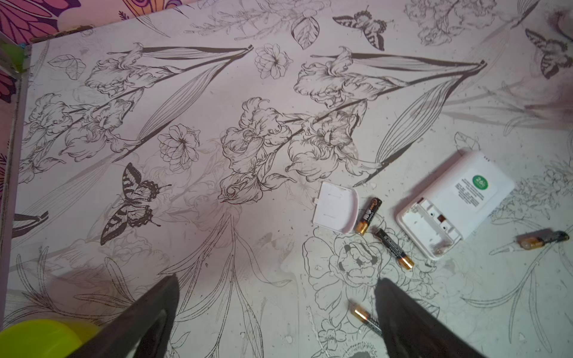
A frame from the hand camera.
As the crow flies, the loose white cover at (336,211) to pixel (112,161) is 28.3 centimetres.
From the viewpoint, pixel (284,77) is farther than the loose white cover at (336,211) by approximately 6.5 centimetres.
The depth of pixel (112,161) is 25.6 centimetres.
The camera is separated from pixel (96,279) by 21.2 centimetres.
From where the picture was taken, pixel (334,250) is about 21.6 centimetres away.
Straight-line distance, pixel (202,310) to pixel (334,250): 14.6 centimetres.
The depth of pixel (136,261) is 21.7 centimetres.
